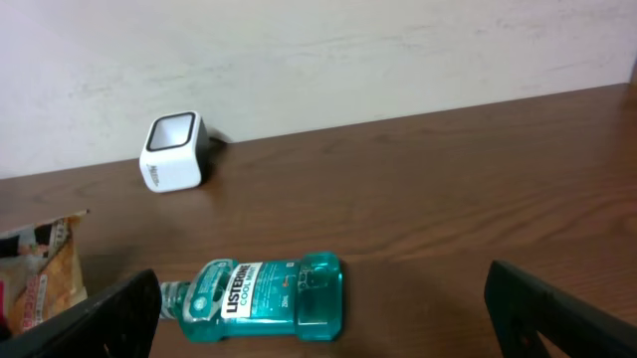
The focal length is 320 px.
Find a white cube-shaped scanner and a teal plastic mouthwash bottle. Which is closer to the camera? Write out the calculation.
White cube-shaped scanner: at (173, 158), depth ≈ 46.8 cm
Teal plastic mouthwash bottle: at (273, 297), depth ≈ 25.1 cm
Comparison: 25.1 < 46.8
Closer: teal plastic mouthwash bottle
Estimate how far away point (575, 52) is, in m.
0.529
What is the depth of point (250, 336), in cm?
26.8
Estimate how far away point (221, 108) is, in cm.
58.4
